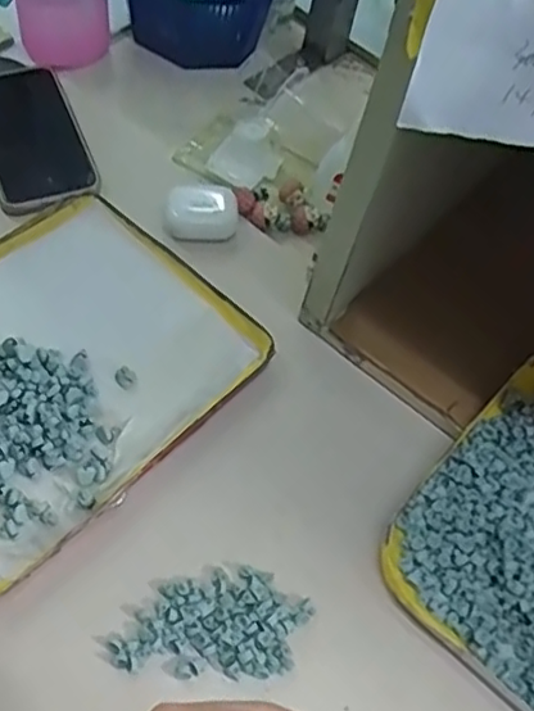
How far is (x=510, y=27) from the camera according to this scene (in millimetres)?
292

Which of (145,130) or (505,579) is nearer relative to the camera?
(505,579)

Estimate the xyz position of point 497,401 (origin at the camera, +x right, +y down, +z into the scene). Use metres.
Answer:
(0.142, 0.029, 0.486)

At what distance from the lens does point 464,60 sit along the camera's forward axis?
30.1 centimetres

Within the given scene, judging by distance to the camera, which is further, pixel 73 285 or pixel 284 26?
pixel 284 26

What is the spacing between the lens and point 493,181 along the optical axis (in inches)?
25.08

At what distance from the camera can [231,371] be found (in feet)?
1.61

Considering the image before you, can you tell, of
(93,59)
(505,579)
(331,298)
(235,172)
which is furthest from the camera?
(93,59)

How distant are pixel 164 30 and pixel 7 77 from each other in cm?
14.7

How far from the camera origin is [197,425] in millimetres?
459

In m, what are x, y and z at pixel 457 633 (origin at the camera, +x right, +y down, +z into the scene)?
(0.100, 0.150, 0.408)

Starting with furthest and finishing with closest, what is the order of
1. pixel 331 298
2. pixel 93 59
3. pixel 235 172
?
pixel 93 59 > pixel 235 172 > pixel 331 298

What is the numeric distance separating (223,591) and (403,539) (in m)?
0.11

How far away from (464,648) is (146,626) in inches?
6.66

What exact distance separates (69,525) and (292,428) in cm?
14.8

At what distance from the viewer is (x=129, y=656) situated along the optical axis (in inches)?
14.88

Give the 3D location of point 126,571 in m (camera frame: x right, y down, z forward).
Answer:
(-0.079, 0.121, 0.404)

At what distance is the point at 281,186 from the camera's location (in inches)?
23.27

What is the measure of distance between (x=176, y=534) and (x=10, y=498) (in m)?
0.10

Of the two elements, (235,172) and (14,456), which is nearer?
(14,456)

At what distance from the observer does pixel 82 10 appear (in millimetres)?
655

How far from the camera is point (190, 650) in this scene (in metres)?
0.39
